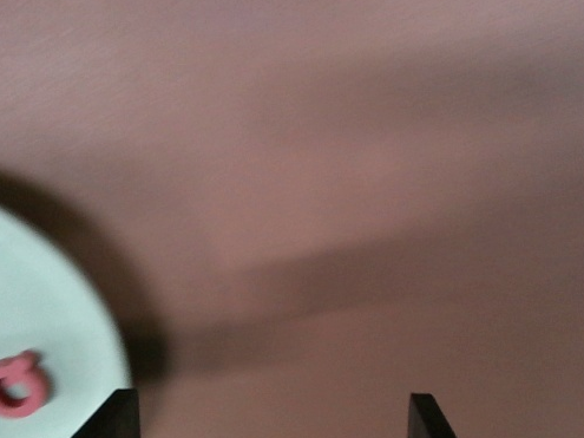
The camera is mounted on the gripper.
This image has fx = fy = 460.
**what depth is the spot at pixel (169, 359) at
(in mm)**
242 mm

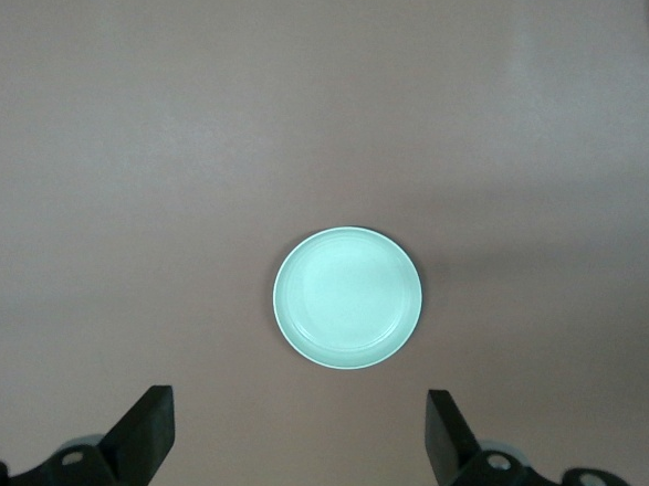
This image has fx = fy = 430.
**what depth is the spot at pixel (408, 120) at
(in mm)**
564 mm

